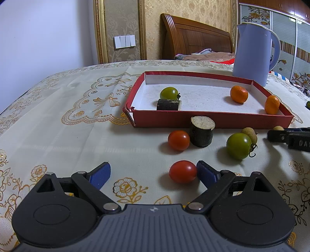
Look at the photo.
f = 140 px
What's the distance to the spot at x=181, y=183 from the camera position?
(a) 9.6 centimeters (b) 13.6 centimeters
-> (b)
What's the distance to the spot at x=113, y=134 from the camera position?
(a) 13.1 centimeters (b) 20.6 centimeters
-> (b)
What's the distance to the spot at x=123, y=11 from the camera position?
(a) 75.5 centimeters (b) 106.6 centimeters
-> (a)
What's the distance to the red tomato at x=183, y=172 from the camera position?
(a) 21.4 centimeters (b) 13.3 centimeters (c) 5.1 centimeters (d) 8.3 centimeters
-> (b)
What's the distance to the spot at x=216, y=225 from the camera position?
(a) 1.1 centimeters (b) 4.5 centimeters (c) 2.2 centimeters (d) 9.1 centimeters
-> (b)
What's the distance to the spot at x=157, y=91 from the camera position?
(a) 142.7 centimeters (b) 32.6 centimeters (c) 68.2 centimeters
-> (b)
